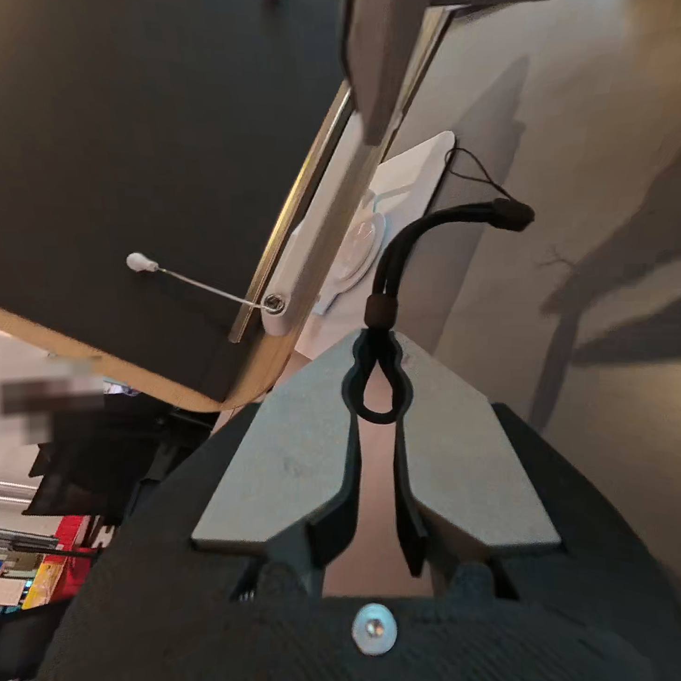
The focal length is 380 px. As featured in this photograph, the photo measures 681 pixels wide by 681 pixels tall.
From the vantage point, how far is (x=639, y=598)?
49mm

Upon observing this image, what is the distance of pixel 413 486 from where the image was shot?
0.071 meters

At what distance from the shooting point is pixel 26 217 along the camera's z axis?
0.820 ft

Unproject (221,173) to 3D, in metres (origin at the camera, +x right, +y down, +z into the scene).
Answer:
(-0.069, -0.098, 0.242)

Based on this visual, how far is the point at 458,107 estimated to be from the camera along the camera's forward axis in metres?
0.334

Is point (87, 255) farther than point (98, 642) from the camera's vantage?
Yes

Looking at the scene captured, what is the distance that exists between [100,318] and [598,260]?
0.873 ft

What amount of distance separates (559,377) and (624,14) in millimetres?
212

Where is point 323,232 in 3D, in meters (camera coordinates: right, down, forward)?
(-0.008, -0.060, 0.219)

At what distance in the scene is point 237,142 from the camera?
0.798 feet

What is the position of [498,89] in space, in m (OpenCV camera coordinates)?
(0.122, -0.188, 0.288)

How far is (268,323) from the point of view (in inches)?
8.62

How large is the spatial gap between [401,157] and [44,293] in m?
0.317

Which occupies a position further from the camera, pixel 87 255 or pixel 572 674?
pixel 87 255

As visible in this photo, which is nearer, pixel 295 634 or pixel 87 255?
pixel 295 634

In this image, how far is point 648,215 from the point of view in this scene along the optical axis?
0.476 ft

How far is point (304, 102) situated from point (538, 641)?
0.274 m

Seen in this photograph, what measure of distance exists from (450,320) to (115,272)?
20.1 centimetres

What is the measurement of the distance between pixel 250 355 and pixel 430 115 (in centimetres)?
30.7

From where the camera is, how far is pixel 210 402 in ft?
0.750

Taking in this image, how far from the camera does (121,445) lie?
1709 mm
